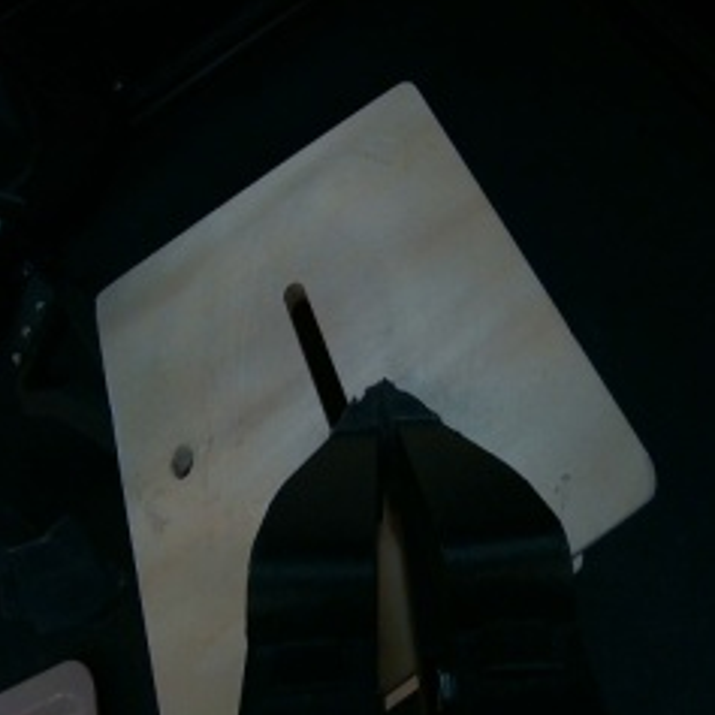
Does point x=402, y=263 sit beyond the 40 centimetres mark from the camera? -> No
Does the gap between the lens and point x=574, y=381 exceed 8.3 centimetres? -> Yes
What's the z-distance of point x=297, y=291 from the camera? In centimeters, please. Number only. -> 17.2
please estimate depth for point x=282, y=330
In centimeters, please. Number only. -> 16.7
